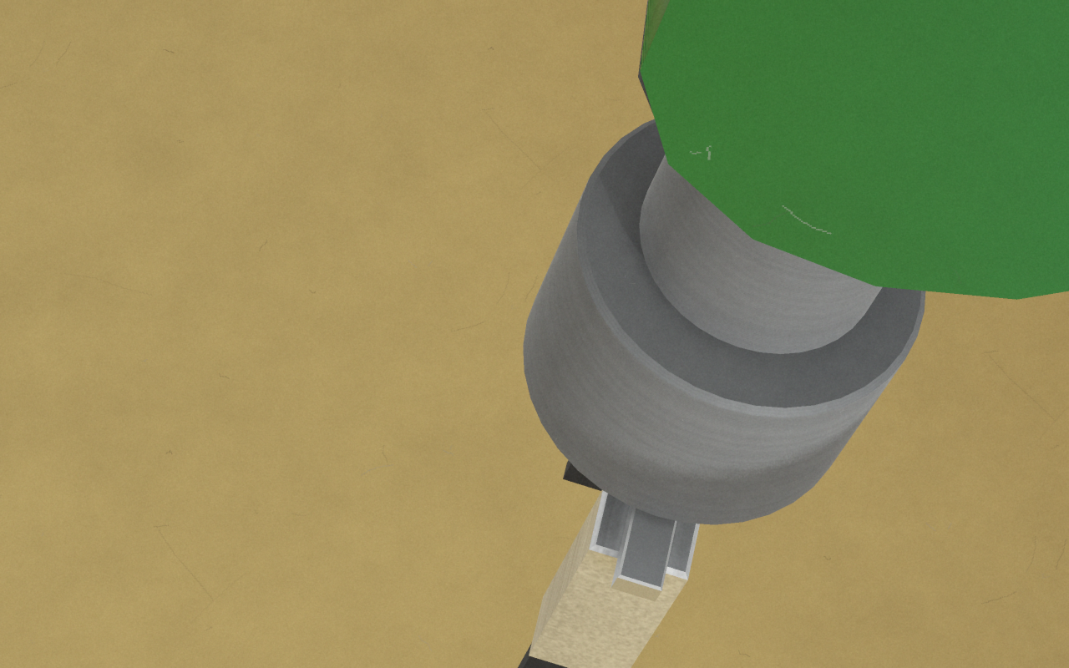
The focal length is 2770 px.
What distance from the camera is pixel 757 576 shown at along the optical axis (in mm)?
1667

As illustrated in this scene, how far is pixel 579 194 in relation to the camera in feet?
5.987

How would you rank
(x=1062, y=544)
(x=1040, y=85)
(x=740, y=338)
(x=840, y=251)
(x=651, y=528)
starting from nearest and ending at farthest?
(x=1040, y=85)
(x=840, y=251)
(x=740, y=338)
(x=651, y=528)
(x=1062, y=544)

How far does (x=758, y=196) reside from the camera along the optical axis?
418mm

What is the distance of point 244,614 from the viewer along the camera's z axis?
1.657m

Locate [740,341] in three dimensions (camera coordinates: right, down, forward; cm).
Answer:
(3.8, 0.1, 51.0)

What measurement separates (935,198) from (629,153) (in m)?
0.127

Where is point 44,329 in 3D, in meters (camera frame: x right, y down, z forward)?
(-0.313, -0.003, 1.771)

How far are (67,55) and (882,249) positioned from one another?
5.006 ft

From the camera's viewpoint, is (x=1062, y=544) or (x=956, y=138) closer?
(x=956, y=138)

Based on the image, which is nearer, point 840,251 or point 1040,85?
point 1040,85

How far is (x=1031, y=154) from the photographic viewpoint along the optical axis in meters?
0.402

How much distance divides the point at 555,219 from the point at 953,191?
4.610 ft

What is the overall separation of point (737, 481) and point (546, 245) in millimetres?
1273

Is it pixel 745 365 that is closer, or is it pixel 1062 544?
pixel 745 365

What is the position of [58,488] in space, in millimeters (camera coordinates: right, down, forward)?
(-293, 95, 1706)

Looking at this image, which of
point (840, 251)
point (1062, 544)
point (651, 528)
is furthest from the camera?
point (1062, 544)

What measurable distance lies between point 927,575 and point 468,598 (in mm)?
276

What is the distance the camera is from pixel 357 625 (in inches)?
65.03

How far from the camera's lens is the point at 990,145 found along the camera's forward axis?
1.315 feet

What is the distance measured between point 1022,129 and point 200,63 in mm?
1530

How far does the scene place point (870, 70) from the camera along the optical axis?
1.279 ft

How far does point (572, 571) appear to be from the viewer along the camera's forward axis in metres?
0.565
